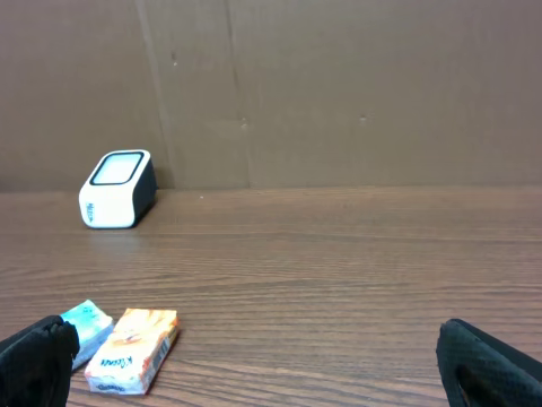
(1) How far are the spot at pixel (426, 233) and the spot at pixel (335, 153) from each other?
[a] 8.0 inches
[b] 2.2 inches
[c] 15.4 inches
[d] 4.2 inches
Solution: [a] 8.0 inches
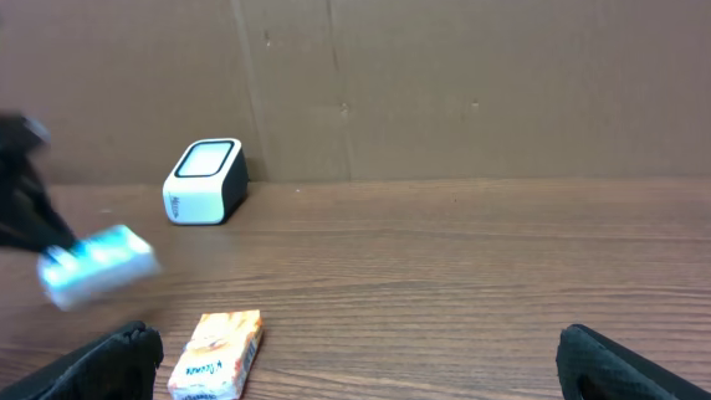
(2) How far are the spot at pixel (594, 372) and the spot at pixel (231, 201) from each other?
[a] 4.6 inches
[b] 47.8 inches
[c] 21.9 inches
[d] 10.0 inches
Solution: [c] 21.9 inches
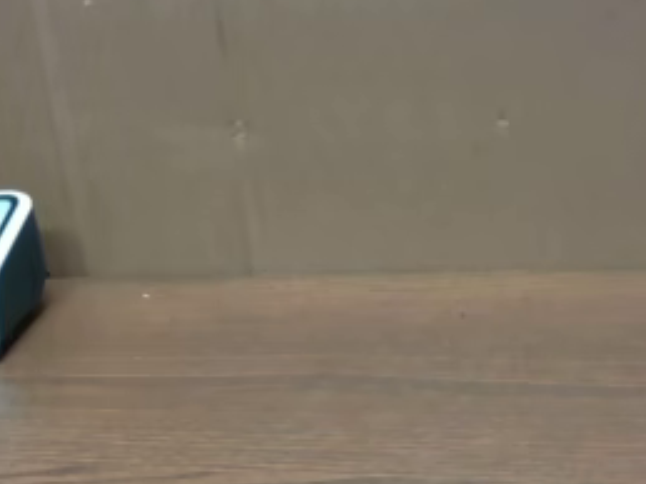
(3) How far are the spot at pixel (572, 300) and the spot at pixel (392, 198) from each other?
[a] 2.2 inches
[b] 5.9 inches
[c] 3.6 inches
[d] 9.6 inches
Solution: [b] 5.9 inches
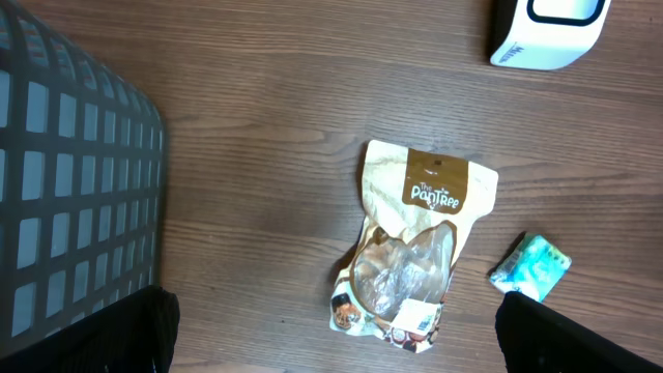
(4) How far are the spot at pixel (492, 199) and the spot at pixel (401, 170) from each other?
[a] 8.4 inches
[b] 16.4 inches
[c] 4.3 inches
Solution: [c] 4.3 inches
